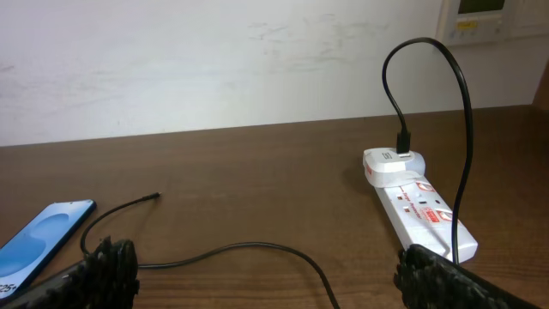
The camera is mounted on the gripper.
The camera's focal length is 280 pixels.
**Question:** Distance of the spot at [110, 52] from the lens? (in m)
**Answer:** Estimated at 0.556m.

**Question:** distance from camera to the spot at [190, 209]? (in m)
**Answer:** I'd say 0.389m.

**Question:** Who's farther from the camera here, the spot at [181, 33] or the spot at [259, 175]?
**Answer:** The spot at [181, 33], I'd say.

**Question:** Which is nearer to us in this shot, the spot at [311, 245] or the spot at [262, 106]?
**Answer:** The spot at [311, 245] is closer.

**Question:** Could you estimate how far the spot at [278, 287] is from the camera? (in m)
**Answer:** Depth: 0.272m.

